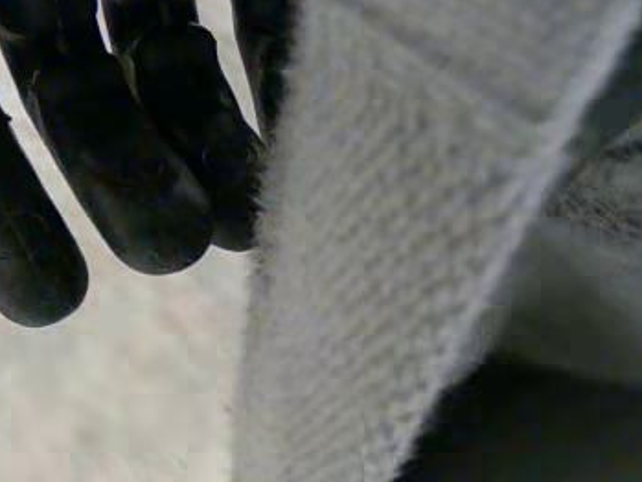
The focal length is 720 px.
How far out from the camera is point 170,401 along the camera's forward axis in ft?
1.69

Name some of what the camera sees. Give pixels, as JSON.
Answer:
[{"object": "corner strip", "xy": [396, 286]}]

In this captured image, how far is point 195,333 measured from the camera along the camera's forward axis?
0.53m

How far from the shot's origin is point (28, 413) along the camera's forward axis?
0.47 m

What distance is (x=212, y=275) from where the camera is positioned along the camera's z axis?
1.795 ft

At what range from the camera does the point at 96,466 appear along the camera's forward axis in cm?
48.2

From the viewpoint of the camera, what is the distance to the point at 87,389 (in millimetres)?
487
